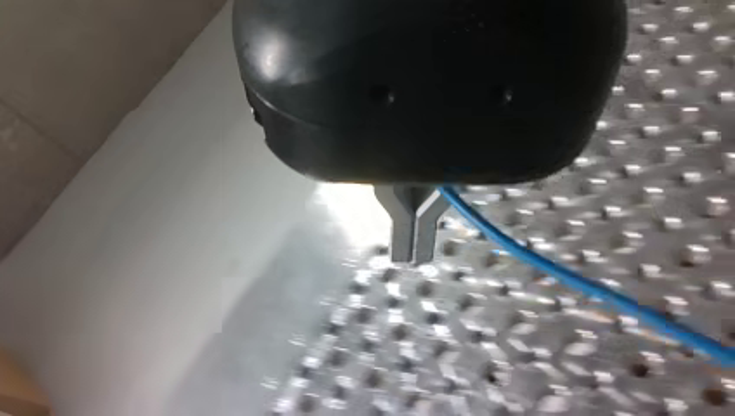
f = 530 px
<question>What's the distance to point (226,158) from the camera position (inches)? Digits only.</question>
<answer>66.7</answer>
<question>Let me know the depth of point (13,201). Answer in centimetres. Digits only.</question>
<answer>206.1</answer>
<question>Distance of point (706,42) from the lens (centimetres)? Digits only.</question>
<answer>21.6</answer>
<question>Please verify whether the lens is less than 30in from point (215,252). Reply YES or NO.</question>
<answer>NO</answer>
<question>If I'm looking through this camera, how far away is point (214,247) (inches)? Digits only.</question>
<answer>57.2</answer>
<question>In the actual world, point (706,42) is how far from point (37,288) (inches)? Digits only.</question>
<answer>79.5</answer>
